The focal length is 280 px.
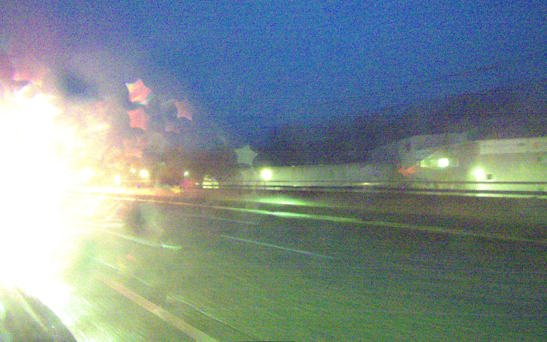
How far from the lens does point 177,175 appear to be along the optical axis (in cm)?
6818

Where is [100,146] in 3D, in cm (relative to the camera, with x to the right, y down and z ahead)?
(-1857, -256, 3138)

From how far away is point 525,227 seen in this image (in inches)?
231

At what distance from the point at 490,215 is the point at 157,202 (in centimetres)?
1415

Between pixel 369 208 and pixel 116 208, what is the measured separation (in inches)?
454

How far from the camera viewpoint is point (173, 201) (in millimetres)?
14468

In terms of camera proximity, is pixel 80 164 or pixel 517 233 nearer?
pixel 517 233

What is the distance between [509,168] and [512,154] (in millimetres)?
1654

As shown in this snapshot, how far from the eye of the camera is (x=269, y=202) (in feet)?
34.4

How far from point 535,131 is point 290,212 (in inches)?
1535

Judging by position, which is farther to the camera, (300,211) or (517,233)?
(300,211)

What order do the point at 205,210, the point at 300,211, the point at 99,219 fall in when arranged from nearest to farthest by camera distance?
the point at 300,211 → the point at 99,219 → the point at 205,210

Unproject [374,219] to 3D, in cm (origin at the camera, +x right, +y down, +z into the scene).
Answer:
(294, 134, 792)

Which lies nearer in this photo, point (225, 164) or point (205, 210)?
point (205, 210)

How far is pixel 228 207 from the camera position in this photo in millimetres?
11821

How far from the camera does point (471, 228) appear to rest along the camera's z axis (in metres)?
6.50

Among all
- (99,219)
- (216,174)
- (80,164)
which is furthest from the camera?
(216,174)

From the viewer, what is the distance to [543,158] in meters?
36.3

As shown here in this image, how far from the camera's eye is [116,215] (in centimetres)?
1095

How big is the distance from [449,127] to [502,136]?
562cm

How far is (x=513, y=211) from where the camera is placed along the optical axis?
6.08m

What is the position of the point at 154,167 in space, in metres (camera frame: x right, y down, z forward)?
(-30.39, -0.66, 75.02)

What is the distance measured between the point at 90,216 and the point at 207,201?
4531 millimetres
